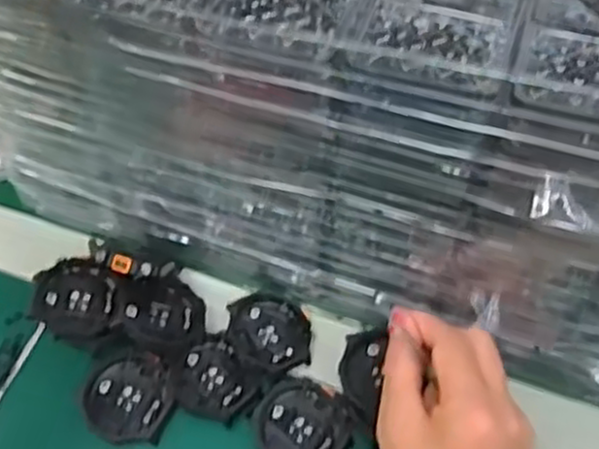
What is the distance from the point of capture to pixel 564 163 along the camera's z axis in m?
0.304

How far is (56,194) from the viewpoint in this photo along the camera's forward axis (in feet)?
1.581

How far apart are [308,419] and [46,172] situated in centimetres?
22.3

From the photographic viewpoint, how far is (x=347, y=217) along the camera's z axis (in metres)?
0.389

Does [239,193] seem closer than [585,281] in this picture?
No

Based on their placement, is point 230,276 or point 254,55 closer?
point 254,55

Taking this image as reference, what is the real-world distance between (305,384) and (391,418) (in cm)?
7.6

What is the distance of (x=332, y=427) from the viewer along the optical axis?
42.2 centimetres

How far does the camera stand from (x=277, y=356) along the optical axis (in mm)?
439

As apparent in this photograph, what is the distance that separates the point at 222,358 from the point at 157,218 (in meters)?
0.091

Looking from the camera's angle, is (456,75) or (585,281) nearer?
(456,75)

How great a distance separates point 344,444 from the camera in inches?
16.32

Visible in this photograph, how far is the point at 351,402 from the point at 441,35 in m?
0.208

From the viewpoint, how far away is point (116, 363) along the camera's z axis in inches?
17.04

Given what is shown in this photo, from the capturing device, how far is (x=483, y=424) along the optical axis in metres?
0.346

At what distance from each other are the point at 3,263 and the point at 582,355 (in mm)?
390

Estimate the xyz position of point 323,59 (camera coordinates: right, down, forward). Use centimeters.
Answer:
(1.1, -7.1, 31.2)

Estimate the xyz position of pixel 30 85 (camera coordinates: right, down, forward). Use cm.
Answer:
(-15.1, -7.9, 41.3)

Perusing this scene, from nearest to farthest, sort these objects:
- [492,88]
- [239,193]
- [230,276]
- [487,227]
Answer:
[492,88] < [487,227] < [239,193] < [230,276]

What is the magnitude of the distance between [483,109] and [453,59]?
26mm

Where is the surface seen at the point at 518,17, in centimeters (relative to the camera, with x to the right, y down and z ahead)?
(9.9, -9.3, 32.2)

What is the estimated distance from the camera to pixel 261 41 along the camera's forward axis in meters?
0.319

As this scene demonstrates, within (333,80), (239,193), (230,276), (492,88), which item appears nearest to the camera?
(492,88)
